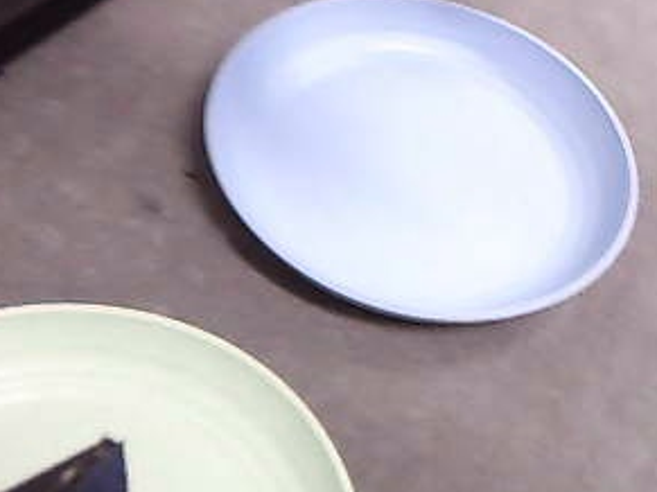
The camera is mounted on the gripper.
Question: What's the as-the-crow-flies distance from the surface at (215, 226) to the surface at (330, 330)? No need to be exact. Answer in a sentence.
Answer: The actual distance between the surface at (215, 226) and the surface at (330, 330) is close to 7 cm.

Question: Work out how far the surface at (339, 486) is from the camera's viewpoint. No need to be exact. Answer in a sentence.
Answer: Seen from the camera, the surface at (339, 486) lies at a depth of 36 cm.

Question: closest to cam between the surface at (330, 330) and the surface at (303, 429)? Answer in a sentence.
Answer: In this photo, of the surface at (330, 330) and the surface at (303, 429), the one closer to the camera is the surface at (303, 429).

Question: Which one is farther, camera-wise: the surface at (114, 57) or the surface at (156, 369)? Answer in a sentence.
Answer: Between the surface at (156, 369) and the surface at (114, 57), the one that lies farther from the camera is the surface at (114, 57).

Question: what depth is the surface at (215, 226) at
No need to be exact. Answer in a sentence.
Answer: Looking through the camera, the surface at (215, 226) is about 45 cm away.

